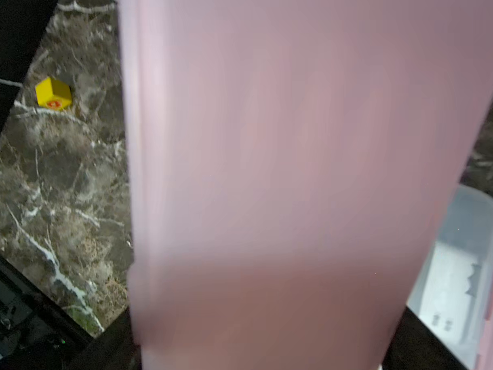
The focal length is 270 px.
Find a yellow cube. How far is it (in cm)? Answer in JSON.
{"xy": [54, 96], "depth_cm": 37.7}
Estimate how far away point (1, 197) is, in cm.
40.9
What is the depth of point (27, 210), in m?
0.391
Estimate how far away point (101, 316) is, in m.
0.330
